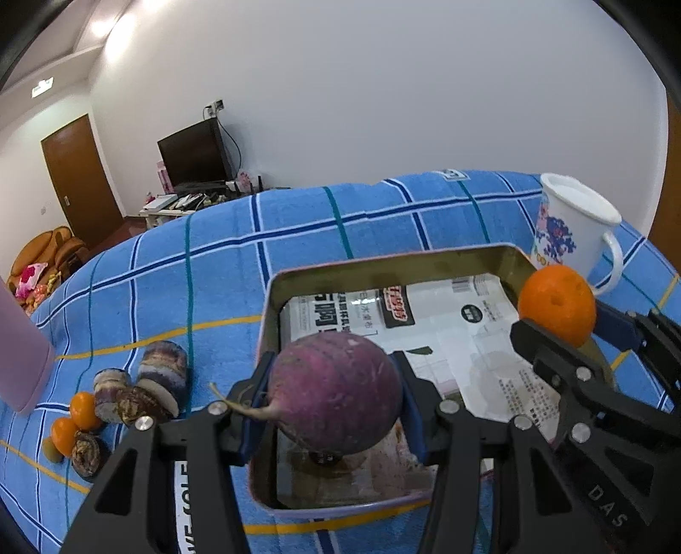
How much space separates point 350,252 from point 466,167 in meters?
1.035

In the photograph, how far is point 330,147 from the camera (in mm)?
1182

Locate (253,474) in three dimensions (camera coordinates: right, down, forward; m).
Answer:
(-0.033, 0.075, 0.084)

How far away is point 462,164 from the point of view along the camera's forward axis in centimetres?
93.9

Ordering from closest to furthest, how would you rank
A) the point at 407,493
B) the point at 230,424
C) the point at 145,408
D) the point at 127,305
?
the point at 230,424 < the point at 407,493 < the point at 145,408 < the point at 127,305

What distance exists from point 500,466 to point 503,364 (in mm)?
115

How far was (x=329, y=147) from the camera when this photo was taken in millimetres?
1184

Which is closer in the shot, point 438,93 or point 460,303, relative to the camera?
point 460,303

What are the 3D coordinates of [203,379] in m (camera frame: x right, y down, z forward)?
(-0.099, 0.067, 0.172)

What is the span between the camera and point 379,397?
0.252 ft

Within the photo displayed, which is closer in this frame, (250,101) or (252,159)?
(250,101)

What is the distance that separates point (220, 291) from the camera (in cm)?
22.3

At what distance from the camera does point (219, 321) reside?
0.684ft

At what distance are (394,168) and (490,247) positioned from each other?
109.3cm

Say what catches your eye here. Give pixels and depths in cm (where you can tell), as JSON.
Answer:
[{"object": "round purple radish", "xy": [336, 392], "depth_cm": 7.4}, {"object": "pink container", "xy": [21, 354]}, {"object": "metal tin tray", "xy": [383, 266], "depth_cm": 18.8}, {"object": "blue checked cloth", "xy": [170, 298], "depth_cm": 22.0}]

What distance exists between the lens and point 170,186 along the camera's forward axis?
1807 mm

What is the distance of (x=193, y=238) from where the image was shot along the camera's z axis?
0.239m

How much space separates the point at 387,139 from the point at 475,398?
118.6 cm
